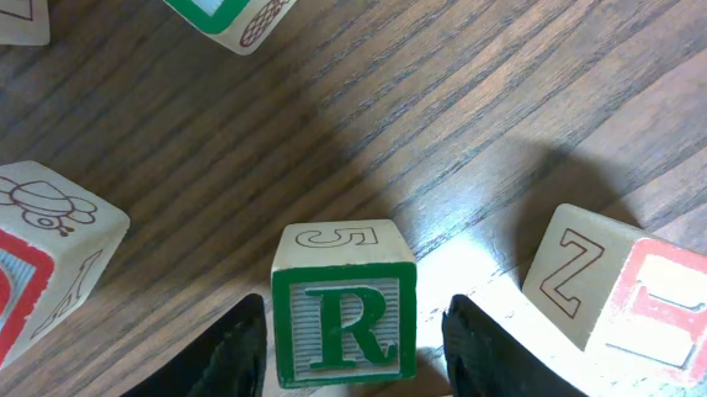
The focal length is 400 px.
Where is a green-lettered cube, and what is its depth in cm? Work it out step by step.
Position in the image: (344, 268)
Edge pixels: (274, 306), (416, 300)
Size in pixels = √((416 − 274)² + (306 − 300)²) = 142 px
Physical size ≈ 2.9 cm
Depth = focal length × physical size / size in pixels = 400 × 2.9 / 142 = 8.2 cm
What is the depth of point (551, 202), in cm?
11.3
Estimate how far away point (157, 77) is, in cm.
10.0
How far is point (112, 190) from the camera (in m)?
0.104
